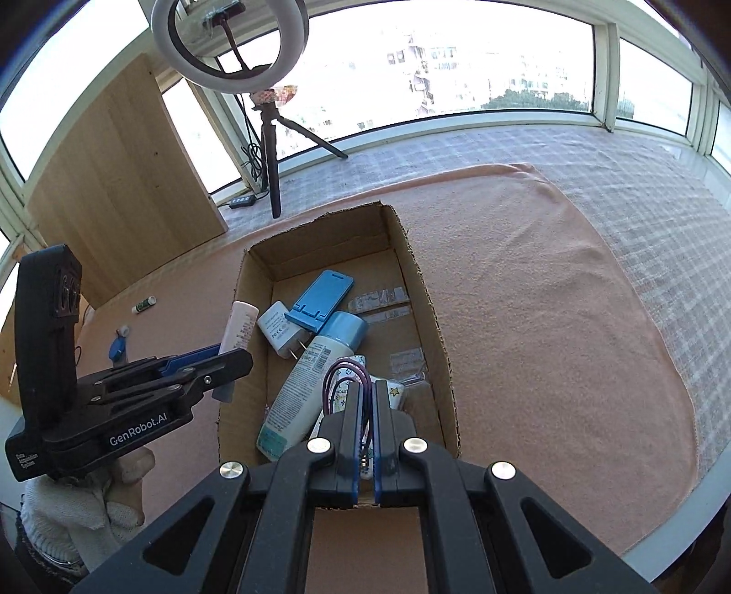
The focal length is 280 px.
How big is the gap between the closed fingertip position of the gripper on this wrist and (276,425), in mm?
119

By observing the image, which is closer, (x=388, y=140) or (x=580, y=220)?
(x=580, y=220)

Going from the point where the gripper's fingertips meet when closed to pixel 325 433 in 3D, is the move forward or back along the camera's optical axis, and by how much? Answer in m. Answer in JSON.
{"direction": "back", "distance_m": 0.041}

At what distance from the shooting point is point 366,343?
0.856ft

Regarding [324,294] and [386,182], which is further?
[386,182]

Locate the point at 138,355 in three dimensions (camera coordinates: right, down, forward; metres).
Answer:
(-0.386, 0.064, 0.358)

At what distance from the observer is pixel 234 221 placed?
0.477 m

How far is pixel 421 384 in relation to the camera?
0.737 ft

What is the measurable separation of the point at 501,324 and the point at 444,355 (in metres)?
0.101

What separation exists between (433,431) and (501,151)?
1.548ft

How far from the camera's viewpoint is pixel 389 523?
17.6 centimetres

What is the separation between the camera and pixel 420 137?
1.575 ft

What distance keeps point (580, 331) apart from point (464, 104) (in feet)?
1.744

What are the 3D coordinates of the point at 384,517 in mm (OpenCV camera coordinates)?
(14, 155, 179)

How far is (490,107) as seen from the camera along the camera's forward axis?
1.491 ft

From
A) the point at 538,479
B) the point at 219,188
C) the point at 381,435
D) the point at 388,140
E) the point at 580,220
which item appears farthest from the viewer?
the point at 219,188

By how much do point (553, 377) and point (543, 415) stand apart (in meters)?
0.035

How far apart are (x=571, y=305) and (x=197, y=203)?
57.5 cm

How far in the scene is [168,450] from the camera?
9.93 inches

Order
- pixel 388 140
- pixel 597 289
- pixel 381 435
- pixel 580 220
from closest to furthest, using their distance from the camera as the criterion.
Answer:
pixel 381 435, pixel 597 289, pixel 580 220, pixel 388 140

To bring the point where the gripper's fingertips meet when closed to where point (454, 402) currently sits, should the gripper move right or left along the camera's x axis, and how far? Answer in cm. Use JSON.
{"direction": "right", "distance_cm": 5.0}

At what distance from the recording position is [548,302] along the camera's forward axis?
0.237 metres

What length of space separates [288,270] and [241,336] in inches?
6.28

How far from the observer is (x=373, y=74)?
1.309 ft

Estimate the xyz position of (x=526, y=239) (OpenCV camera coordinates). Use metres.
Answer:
(0.186, -0.091, 0.282)

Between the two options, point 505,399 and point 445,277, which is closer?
point 505,399

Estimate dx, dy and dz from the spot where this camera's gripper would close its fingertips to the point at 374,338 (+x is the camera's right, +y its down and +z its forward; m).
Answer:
(0.006, -0.017, 0.132)
